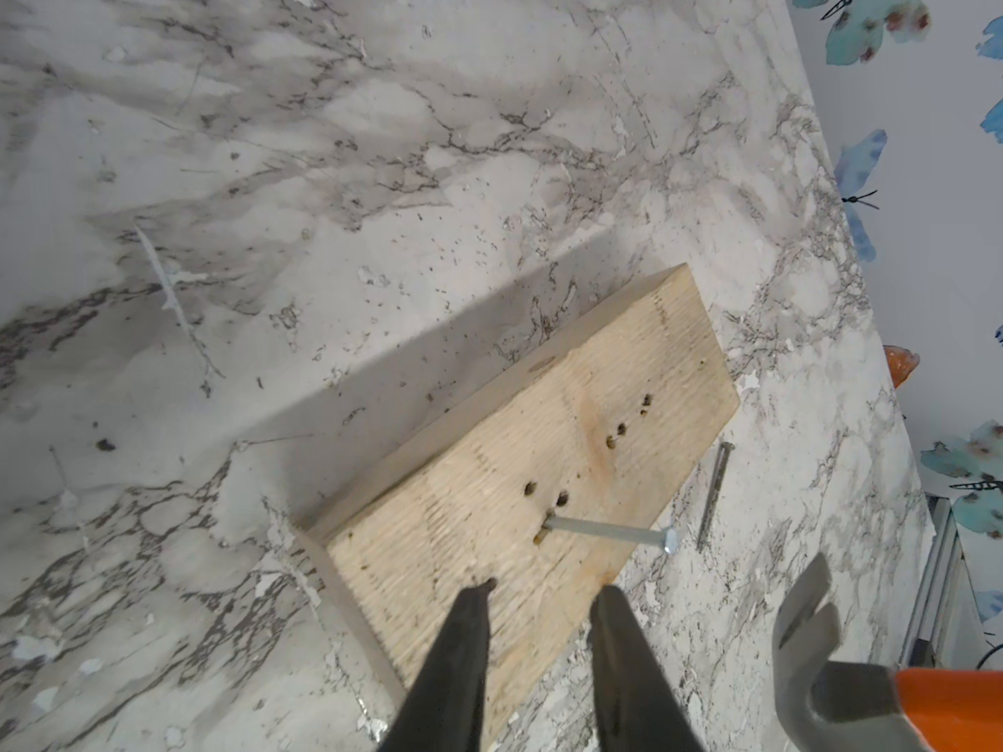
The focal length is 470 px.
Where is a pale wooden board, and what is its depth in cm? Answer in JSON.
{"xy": [448, 530], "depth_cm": 14.3}
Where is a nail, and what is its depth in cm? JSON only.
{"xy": [597, 530], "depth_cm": 16.4}
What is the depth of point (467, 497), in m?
0.149
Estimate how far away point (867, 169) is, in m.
0.541
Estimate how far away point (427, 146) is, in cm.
20.2
